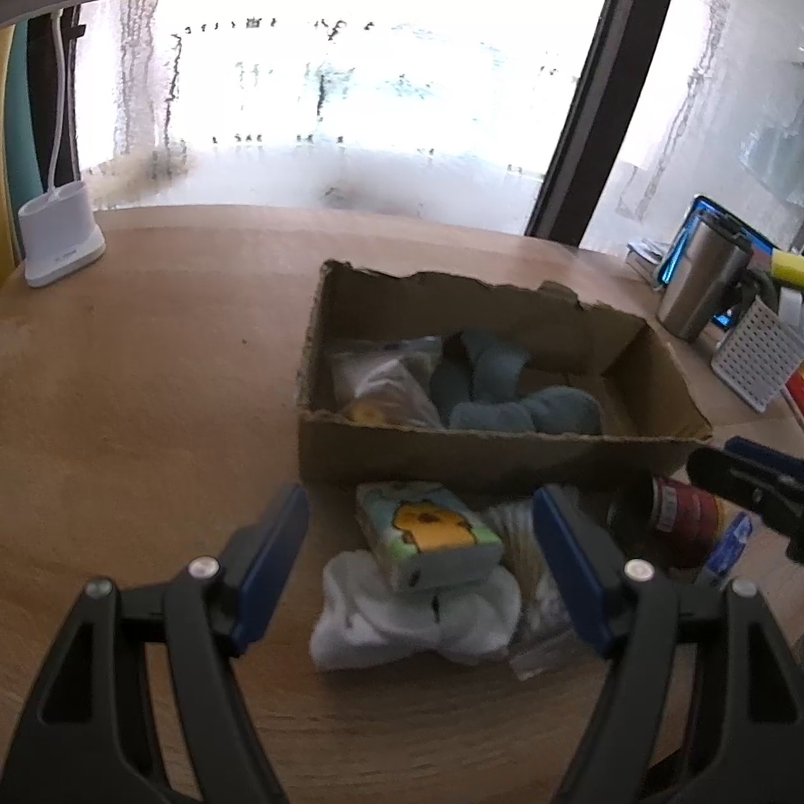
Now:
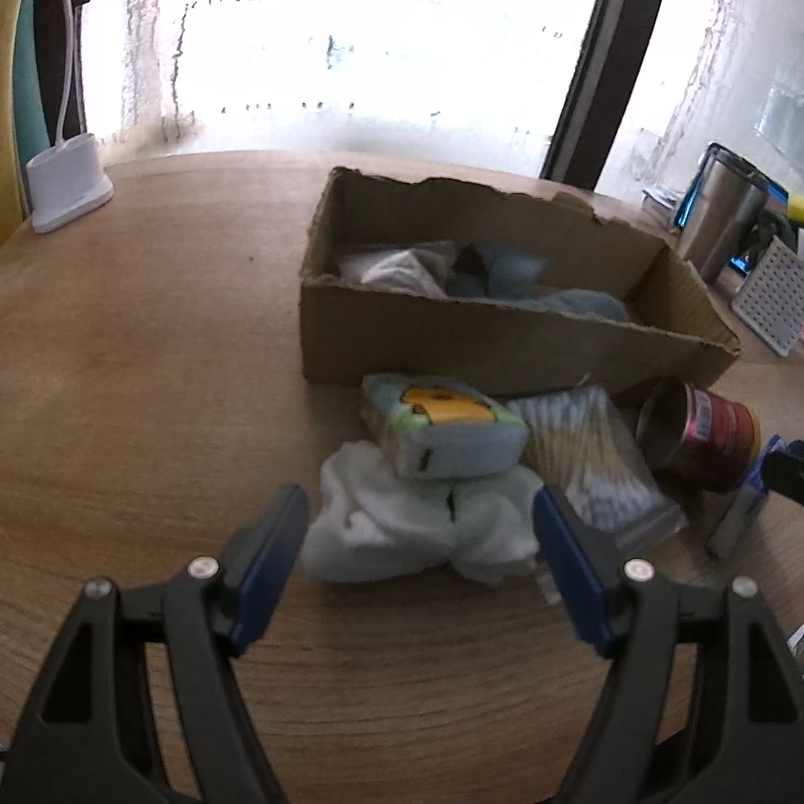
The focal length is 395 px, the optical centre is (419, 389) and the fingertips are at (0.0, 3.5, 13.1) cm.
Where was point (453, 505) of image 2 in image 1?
[437, 607]
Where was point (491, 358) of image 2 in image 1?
[474, 468]
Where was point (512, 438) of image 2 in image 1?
[489, 554]
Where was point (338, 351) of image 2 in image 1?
[334, 464]
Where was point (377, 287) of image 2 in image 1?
[370, 415]
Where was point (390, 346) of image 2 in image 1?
[382, 462]
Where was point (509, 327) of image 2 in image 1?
[490, 450]
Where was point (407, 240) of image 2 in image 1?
[396, 336]
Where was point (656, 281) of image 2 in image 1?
[637, 357]
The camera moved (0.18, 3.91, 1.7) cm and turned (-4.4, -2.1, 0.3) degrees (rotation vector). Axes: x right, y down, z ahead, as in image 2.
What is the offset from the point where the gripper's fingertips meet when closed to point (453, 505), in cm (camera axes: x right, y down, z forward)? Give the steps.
In image 1: (437, 607)
Lens distortion: too large to triangulate
Depth by eye: about 13.9 cm
Right of the camera = (x - centre x) * depth / focal length = (453 - 419) * 13.9 / 395 = 1.2 cm
Down from the camera = (y - centre y) * depth / focal length = (505 - 389) * 13.9 / 395 = 4.1 cm
From the fingertips = (right, down, depth) - fingertips = (1.2, 4.1, 13.9) - (0.0, 3.5, 13.1) = (1.2, 0.6, 0.8) cm
Is that point where the fingertips would close? maybe
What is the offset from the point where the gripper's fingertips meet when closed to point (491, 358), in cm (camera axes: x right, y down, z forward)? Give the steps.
In image 1: (474, 468)
Lens distortion: small
With the camera's turn undone = (474, 468) rotated by (4.4, 2.1, -0.3) degrees = (488, 437)
Disparity in y = 437 - 358 = 79 px
Pixels from centre = 437 - 389 = 48 px
Depth = (focal length * move down - pixels from centre * move ahead) / disparity = (395 * 3.91 - 48 * 1.7) / 79 = (1544.45 - 81.6) / 79 = 1462.85 / 79 = 18.5 cm
Right of the camera = (x - centre x) * depth / focal length = (491 - 419) * 18.5 / 395 = 3.4 cm
Down from the camera = (y - centre y) * depth / focal length = (358 - 389) * 18.5 / 395 = -1.5 cm
From the fingertips = (right, down, depth) - fingertips = (3.4, -1.5, 18.5) - (0.0, 3.5, 13.1) = (3.4, -5.0, 5.4) cm
Is that point where the fingertips would close? no
